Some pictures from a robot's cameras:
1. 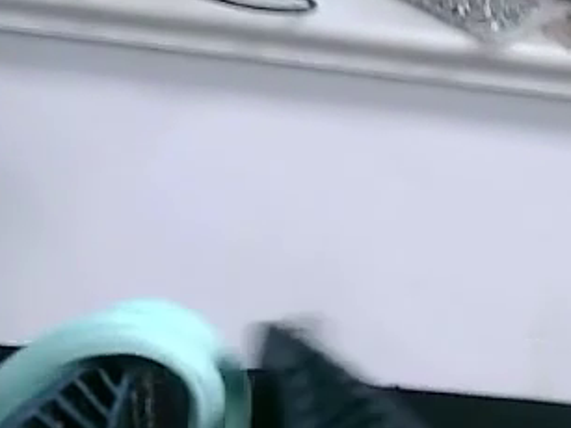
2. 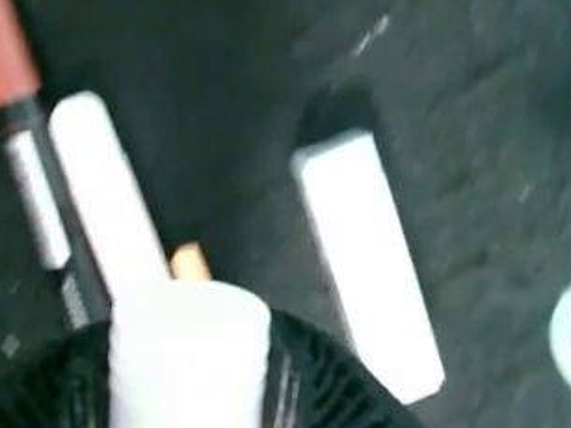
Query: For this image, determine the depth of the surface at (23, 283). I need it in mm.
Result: 194
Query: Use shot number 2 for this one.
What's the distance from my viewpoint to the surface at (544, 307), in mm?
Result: 220
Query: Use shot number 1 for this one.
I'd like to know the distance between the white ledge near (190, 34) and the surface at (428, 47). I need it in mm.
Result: 117
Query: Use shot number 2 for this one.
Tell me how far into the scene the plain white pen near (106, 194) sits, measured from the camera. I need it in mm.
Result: 188
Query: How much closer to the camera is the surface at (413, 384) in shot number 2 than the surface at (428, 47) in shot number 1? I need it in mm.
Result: 205
